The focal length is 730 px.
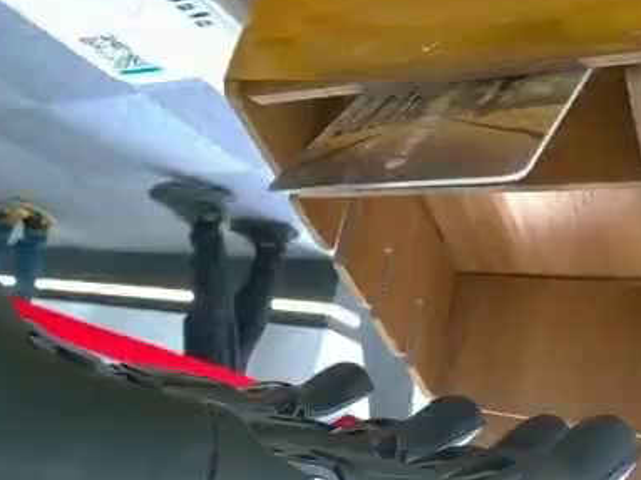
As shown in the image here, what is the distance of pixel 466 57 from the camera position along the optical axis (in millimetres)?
149

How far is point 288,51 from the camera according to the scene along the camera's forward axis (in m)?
0.184

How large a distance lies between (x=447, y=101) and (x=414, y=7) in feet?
0.096

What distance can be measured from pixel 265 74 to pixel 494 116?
7.3 cm

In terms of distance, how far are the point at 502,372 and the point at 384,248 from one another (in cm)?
6.5

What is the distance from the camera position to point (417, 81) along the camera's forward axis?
6.25 inches

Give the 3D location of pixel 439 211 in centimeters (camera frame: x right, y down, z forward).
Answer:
(4.5, -1.1, 26.8)

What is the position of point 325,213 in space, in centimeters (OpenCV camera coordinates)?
(0.2, -0.8, 22.6)

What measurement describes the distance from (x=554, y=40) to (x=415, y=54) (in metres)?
0.033

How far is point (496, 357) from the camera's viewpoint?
0.865ft

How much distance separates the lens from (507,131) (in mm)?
126

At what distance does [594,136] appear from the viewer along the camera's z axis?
158mm

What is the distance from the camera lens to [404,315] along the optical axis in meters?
0.260

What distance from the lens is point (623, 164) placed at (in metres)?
0.150

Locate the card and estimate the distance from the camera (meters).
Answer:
(442, 126), 0.139 meters
